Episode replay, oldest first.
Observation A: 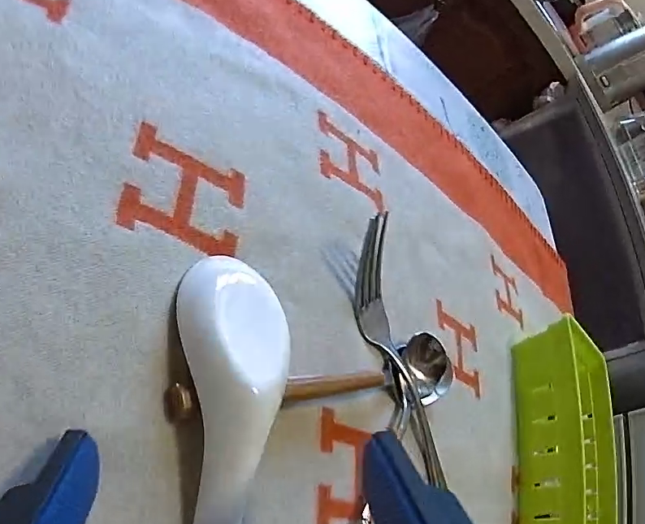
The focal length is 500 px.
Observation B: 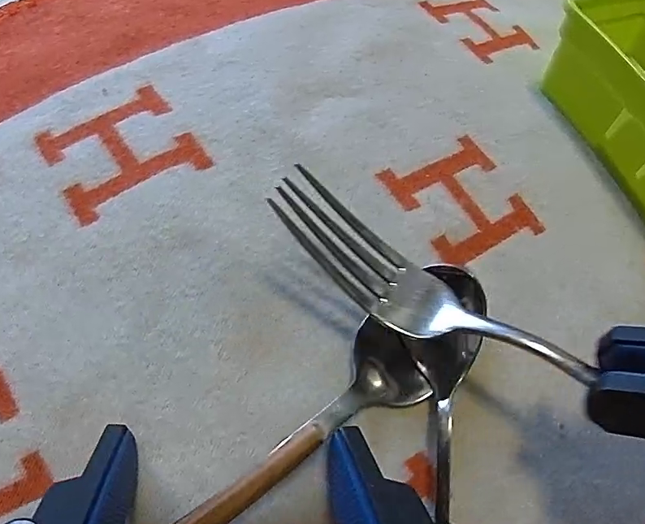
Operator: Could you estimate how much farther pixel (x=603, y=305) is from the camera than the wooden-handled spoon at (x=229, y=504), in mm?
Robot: 48 mm
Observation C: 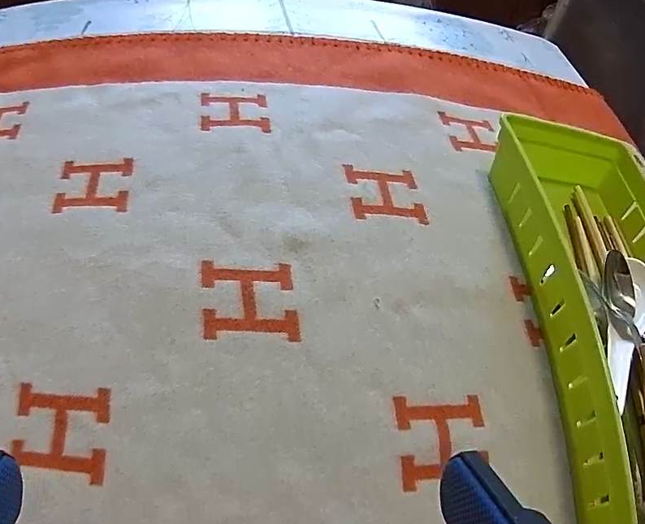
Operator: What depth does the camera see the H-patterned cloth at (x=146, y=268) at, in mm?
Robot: 243 mm
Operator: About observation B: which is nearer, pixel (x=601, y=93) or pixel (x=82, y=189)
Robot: pixel (x=82, y=189)
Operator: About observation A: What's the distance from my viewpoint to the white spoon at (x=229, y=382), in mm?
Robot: 131 mm
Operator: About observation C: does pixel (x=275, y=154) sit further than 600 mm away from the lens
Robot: no
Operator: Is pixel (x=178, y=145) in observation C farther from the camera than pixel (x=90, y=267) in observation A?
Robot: yes
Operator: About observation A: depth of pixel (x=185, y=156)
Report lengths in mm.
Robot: 171 mm
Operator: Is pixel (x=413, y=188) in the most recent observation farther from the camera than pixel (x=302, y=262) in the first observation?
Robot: yes
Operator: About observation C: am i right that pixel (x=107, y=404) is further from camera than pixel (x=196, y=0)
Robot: no
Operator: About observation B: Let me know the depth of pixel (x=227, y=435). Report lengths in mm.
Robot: 121 mm
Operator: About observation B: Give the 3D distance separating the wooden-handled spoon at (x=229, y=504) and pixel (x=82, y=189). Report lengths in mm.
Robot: 103 mm
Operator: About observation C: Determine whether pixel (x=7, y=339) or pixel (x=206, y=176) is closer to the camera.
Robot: pixel (x=7, y=339)
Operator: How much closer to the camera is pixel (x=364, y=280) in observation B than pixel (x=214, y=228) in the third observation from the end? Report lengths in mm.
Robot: 31 mm
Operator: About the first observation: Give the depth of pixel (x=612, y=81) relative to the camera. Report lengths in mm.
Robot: 1010 mm
